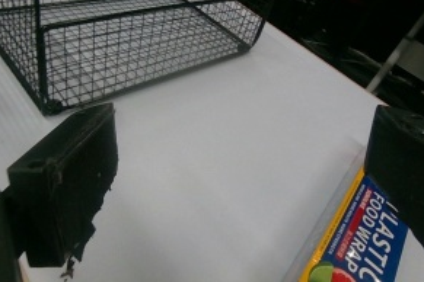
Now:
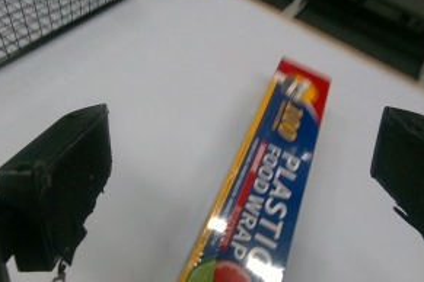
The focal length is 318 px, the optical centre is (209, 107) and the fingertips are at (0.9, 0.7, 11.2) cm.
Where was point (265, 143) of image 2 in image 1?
[371, 189]
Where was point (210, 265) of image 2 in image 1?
[328, 268]
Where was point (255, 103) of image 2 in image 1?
[348, 162]
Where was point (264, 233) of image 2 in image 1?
[372, 259]
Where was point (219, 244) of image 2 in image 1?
[335, 255]
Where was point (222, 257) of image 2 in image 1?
[338, 265]
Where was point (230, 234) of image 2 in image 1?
[344, 250]
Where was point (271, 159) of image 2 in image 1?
[376, 203]
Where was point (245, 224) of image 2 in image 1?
[356, 247]
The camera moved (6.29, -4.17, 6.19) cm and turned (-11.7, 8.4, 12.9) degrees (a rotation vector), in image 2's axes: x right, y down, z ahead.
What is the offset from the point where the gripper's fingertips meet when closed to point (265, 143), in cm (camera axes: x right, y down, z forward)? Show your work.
Same point in image 1: (371, 189)
Lens distortion: small
Without the rotation = (371, 189) rotated by (11.7, -8.4, -12.9) degrees = (320, 90)
Disparity in x = 320 - 265 = 55 px
Pixels from centre = 320 - 209 = 111 px
Depth = (focal length * move right - pixels from centre * move ahead) / disparity = (318 * 6.29 - 111 * 6.19) / 55 = (2000.22 - 687.09) / 55 = 1313.13 / 55 = 23.9 cm
Right of the camera = (x - centre x) * depth / focal length = (265 - 209) * 23.9 / 318 = 4.2 cm
Down from the camera = (y - centre y) * depth / focal length = (143 - 107) * 23.9 / 318 = 2.7 cm
Offset = (right, down, depth) - fingertips = (4.2, 2.7, 23.9) - (0.9, 0.7, 11.2) = (3.3, 2.0, 12.7) cm
Between the fingers? no
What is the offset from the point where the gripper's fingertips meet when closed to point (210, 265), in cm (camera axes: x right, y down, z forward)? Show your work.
Same point in image 1: (328, 268)
Lens distortion: small
Without the rotation = (328, 268) rotated by (11.7, -8.4, -12.9) degrees = (293, 167)
Disparity in y = 167 - 265 = -98 px
Pixels from centre = 167 - 107 = 60 px
Depth = (focal length * move down - pixels from centre * move ahead) / disparity = (318 * (-4.17) - 60 * 6.19) / (-98) = (-1326.06 - 371.4) / (-98) = -1697.46 / (-98) = 17.3 cm
Right of the camera = (x - centre x) * depth / focal length = (210 - 209) * 17.3 / 318 = 0.1 cm
Down from the camera = (y - centre y) * depth / focal length = (265 - 107) * 17.3 / 318 = 8.6 cm
Offset = (right, down, depth) - fingertips = (0.1, 8.6, 17.3) - (0.9, 0.7, 11.2) = (-0.8, 7.9, 6.1) cm
Between the fingers? no
